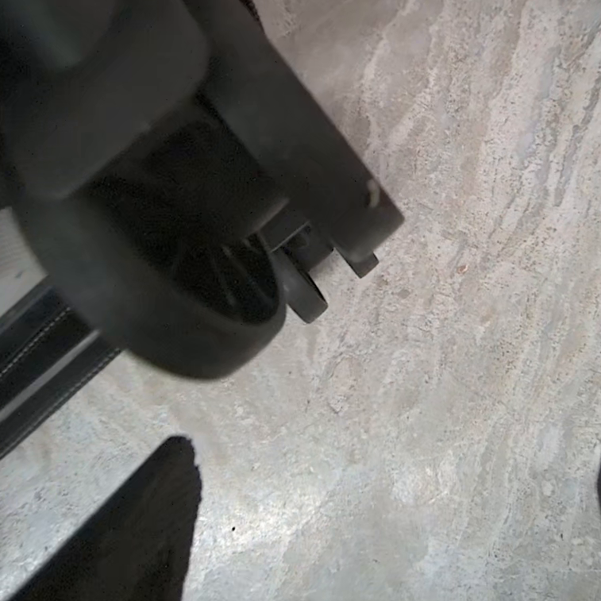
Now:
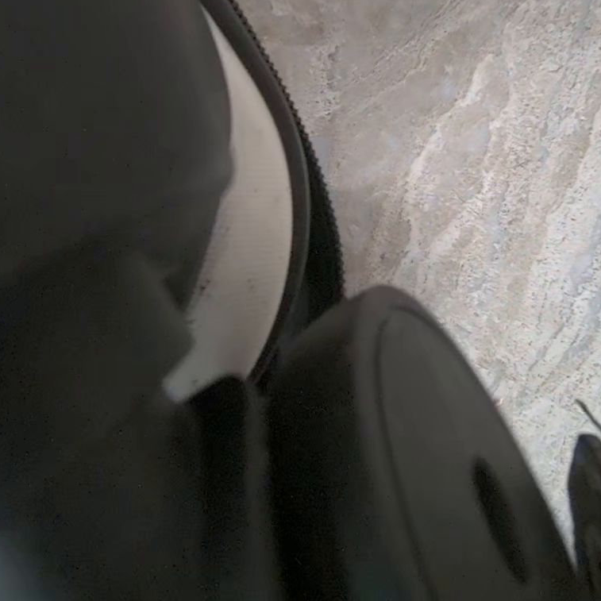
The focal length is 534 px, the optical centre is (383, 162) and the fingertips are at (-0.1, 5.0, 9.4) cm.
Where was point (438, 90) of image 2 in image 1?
[381, 4]
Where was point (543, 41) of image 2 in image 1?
out of view
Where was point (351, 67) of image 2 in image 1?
out of view
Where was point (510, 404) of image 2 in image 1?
[475, 269]
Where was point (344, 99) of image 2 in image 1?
[301, 19]
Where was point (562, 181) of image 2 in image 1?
[499, 71]
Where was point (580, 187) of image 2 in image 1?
[516, 74]
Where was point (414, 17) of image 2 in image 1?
out of view
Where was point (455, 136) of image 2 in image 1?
[400, 41]
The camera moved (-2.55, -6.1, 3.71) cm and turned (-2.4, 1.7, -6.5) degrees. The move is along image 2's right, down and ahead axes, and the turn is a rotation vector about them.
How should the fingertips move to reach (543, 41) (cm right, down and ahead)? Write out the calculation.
Match in image 1: out of view, so can't triangulate
Estimated depth: about 25.5 cm
Right of the camera: about 7.6 cm
Down from the camera: about -5.4 cm
From the fingertips = (right, down, depth) - fingertips = (7.6, -5.4, 25.5) - (-0.1, 5.0, 9.4) = (7.7, -10.4, 16.1) cm
Is that point where the fingertips would close? no
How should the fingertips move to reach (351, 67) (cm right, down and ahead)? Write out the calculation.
Match in image 1: out of view, so can't triangulate
Estimated depth: about 24.0 cm
Right of the camera: about -1.5 cm
Down from the camera: about -4.0 cm
From the fingertips = (right, down, depth) - fingertips = (-1.5, -4.0, 24.0) - (-0.1, 5.0, 9.4) = (-1.4, -9.0, 14.6) cm
Is that point where the fingertips would close? no
